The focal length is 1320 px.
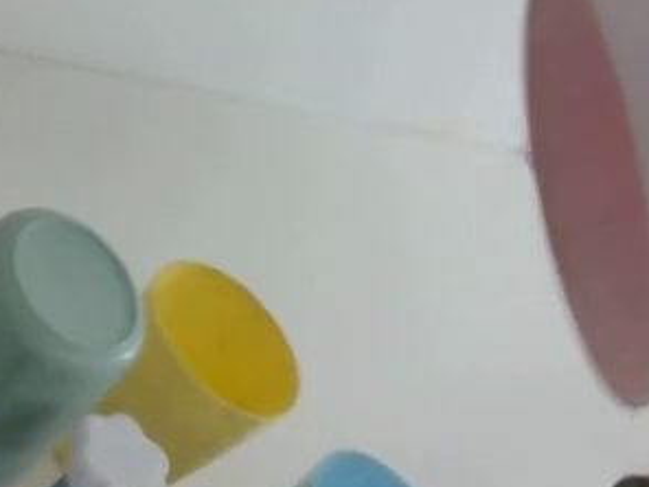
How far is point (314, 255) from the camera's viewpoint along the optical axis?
0.857 meters

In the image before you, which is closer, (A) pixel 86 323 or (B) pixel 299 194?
(A) pixel 86 323

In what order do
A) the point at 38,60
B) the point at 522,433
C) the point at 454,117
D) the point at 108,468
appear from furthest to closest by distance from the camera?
the point at 454,117 → the point at 522,433 → the point at 38,60 → the point at 108,468

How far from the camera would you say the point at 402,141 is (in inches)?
43.14

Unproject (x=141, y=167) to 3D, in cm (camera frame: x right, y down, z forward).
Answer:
(-10.8, -4.5, 77.8)

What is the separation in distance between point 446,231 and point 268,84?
215 millimetres

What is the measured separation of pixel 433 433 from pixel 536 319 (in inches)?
10.09

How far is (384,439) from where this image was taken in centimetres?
76.4

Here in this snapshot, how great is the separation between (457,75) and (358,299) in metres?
0.243

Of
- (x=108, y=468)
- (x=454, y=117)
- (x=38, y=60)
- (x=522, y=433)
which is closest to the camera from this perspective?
(x=108, y=468)

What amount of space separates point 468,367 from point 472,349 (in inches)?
1.02

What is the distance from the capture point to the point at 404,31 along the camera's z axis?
3.062 feet

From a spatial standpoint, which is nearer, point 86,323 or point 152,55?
point 86,323

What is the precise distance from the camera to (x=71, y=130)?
2.465 feet

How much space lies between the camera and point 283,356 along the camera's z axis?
0.567 metres

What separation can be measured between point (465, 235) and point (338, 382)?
0.314 metres

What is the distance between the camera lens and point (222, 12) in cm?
80.6

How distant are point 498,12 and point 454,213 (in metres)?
0.172

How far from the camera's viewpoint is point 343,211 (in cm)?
93.1

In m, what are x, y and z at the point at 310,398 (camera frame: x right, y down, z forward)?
(-0.008, 0.086, 0.738)

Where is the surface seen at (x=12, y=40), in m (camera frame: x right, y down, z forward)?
(-0.174, -0.113, 0.725)

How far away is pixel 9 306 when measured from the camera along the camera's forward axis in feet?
1.136

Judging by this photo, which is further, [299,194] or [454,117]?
[454,117]
